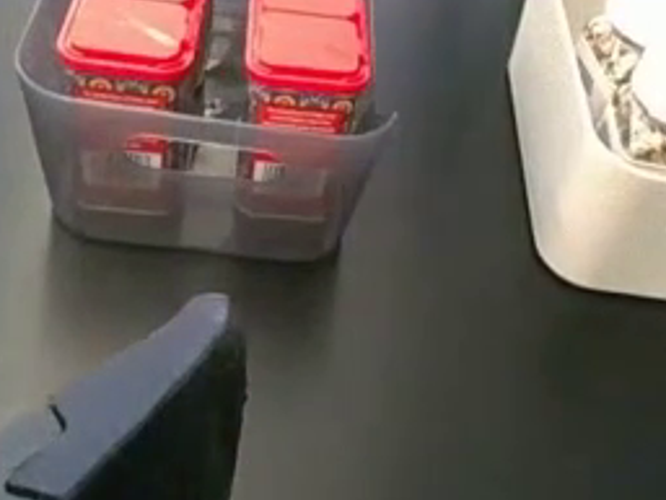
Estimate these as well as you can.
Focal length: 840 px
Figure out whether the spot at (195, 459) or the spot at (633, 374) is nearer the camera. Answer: The spot at (195, 459)
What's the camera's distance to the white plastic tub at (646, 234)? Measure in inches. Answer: Approx. 13.5 inches
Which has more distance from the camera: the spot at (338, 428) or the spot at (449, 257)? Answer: The spot at (449, 257)
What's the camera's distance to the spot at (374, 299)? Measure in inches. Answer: Approx. 14.3 inches
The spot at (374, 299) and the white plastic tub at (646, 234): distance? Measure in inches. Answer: Approx. 4.6 inches
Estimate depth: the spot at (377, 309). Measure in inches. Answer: Approx. 14.1 inches
